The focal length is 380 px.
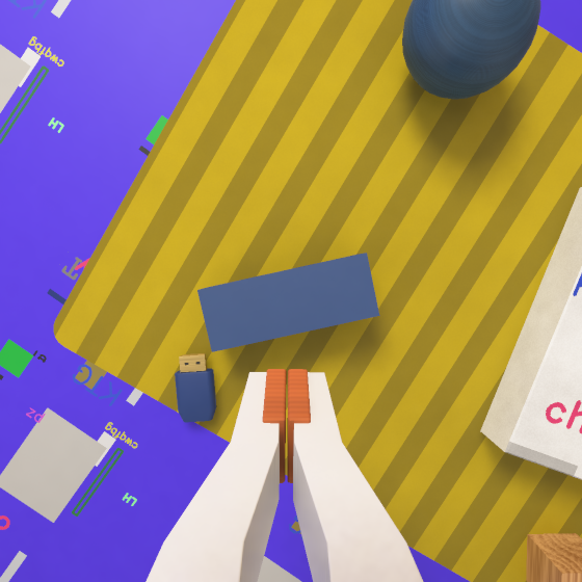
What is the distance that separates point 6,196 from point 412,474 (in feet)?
0.897

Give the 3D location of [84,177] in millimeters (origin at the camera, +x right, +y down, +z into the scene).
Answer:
(-112, -62, 207)

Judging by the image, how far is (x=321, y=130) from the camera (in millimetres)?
205

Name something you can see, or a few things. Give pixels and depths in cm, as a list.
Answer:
- ball (467, 43): 15.5 cm
- plug (195, 389): 20.6 cm
- cube (554, 558): 20.2 cm
- block (289, 301): 18.5 cm

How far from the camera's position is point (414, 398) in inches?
8.46

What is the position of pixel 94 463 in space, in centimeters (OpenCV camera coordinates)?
(-11.2, 9.8, 21.7)

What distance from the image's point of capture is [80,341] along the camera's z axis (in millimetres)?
212

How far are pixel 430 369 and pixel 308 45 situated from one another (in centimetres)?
18.8

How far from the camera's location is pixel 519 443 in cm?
19.0

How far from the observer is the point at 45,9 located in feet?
0.659

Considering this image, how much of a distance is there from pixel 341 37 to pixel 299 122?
0.049 metres

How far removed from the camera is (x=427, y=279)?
21.1cm

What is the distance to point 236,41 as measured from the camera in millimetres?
202

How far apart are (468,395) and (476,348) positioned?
27mm

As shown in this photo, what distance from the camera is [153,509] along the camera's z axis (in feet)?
0.719

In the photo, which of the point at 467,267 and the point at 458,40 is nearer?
the point at 458,40
